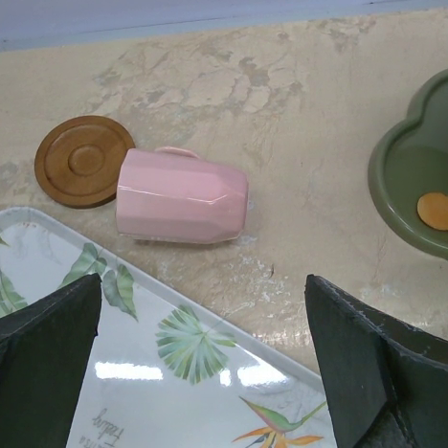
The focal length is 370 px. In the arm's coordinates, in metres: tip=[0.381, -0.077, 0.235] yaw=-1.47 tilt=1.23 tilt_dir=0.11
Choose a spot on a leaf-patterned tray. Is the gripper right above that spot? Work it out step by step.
Leaf-patterned tray: at (176, 378)
Where the gripper would land: (214, 334)
Offset right in the picture ≈ -0.034 m
Offset up in the picture ≈ -0.038 m
Picture right, in the arm's axes = (cos(yaw), sin(yaw)) = (cos(-1.47), sin(-1.47)) = (0.101, -0.995)
Picture up, in the arm's axes = (-sin(yaw), cos(yaw)) = (0.995, 0.101)
Move = offset right × picture right + offset up × picture up = -0.034 × (0.101, -0.995) + (-0.038) × (0.995, 0.101) = (-0.041, 0.030) m
New position = tip + move = (0.381, -0.077) + (-0.041, 0.030) = (0.340, -0.047) m
Length of the move = √((-0.041)² + 0.030²) = 0.051 m
Lined up (within 0.02 m)? 0.051 ≥ 0.02, so no
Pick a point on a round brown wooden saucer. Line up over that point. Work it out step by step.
Round brown wooden saucer: at (80, 153)
Where the gripper would land: (214, 334)
Offset right in the picture ≈ -0.147 m
Offset up in the picture ≈ 0.190 m
Picture right, in the arm's axes = (cos(yaw), sin(yaw)) = (cos(-1.47), sin(-1.47)) = (0.101, -0.995)
Picture up, in the arm's axes = (-sin(yaw), cos(yaw)) = (0.995, 0.101)
Move = offset right × picture right + offset up × picture up = -0.147 × (0.101, -0.995) + 0.190 × (0.995, 0.101) = (0.174, 0.165) m
New position = tip + move = (0.381, -0.077) + (0.174, 0.165) = (0.555, 0.088) m
Length of the move = √(0.174² + 0.165²) = 0.240 m
Already lined up (within 0.02 m)? 0.240 ≥ 0.02, so no
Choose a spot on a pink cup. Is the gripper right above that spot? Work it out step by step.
Pink cup: at (176, 196)
Where the gripper would land: (214, 334)
Offset right in the picture ≈ -0.031 m
Offset up in the picture ≈ 0.105 m
Picture right, in the arm's axes = (cos(yaw), sin(yaw)) = (cos(-1.47), sin(-1.47)) = (0.101, -0.995)
Picture up, in the arm's axes = (-sin(yaw), cos(yaw)) = (0.995, 0.101)
Move = offset right × picture right + offset up × picture up = -0.031 × (0.101, -0.995) + 0.105 × (0.995, 0.101) = (0.101, 0.041) m
New position = tip + move = (0.381, -0.077) + (0.101, 0.041) = (0.482, -0.036) m
Length of the move = √(0.101² + 0.041²) = 0.109 m
Lined up (within 0.02 m)? 0.109 ≥ 0.02, so no
